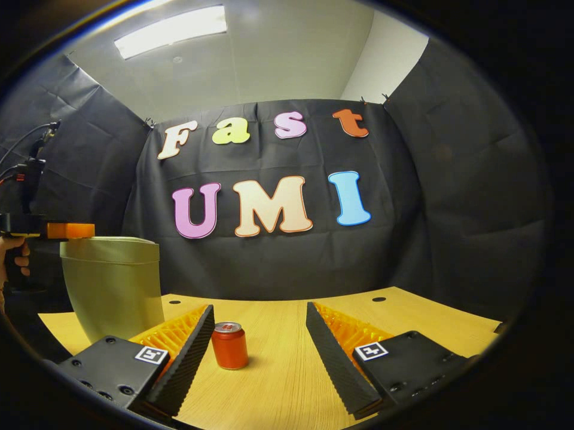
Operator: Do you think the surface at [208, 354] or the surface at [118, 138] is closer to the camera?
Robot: the surface at [208, 354]
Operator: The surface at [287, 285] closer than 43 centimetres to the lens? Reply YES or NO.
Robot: NO
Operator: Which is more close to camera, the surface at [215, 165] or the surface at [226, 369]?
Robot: the surface at [226, 369]
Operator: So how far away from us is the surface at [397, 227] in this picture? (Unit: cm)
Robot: approximately 86.6 centimetres
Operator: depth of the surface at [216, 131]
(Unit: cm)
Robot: approximately 110.6 centimetres
